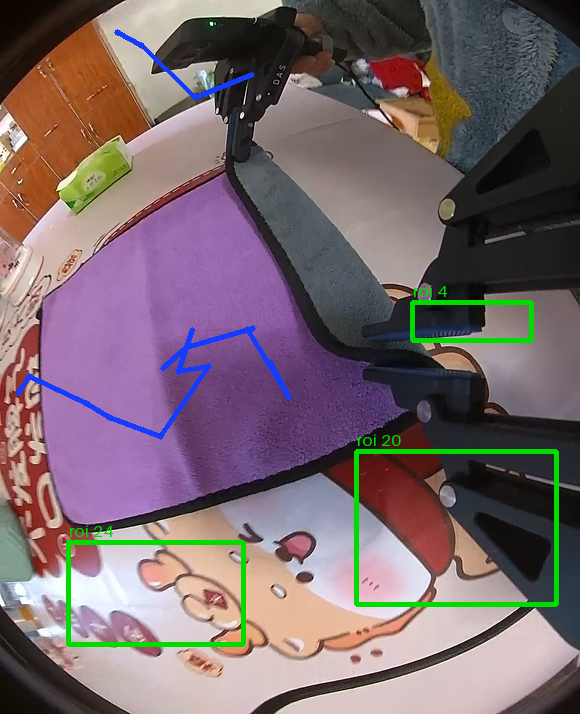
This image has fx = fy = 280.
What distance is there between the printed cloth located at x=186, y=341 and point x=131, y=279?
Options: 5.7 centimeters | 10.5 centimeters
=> 10.5 centimeters
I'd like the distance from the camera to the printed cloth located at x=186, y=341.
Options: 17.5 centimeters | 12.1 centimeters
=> 17.5 centimeters
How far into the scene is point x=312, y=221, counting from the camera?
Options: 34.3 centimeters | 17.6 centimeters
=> 17.6 centimeters
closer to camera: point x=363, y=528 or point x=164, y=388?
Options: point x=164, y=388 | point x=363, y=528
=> point x=363, y=528
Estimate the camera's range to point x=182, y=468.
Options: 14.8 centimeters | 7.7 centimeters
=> 14.8 centimeters
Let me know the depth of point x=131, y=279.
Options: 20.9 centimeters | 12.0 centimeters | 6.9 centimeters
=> 20.9 centimeters
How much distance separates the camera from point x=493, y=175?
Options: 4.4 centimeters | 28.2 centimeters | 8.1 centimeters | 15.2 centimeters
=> 4.4 centimeters
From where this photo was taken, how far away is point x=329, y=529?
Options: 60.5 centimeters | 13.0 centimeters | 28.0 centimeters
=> 13.0 centimeters
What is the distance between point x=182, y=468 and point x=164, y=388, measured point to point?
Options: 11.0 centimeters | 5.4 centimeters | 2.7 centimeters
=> 5.4 centimeters
